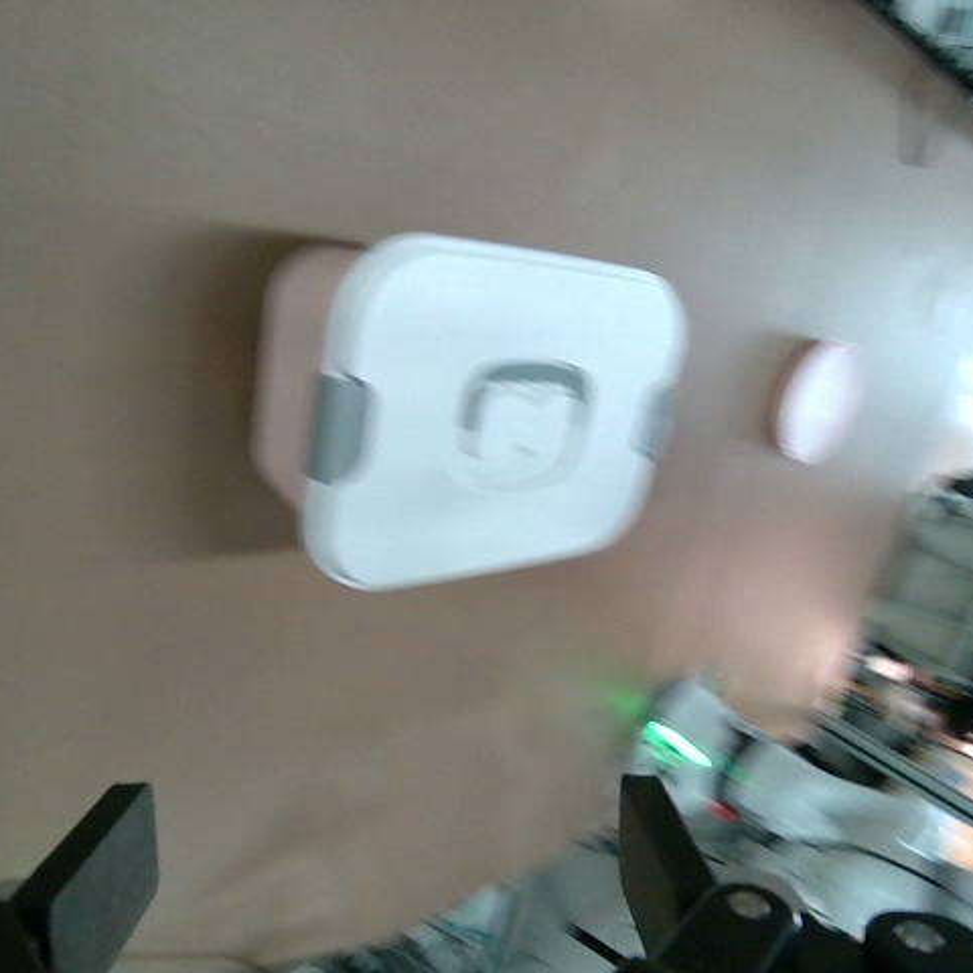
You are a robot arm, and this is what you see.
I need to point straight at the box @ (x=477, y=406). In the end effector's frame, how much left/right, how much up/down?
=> Right by 34 mm and up by 90 mm.
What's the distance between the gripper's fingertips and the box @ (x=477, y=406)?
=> 395 mm.
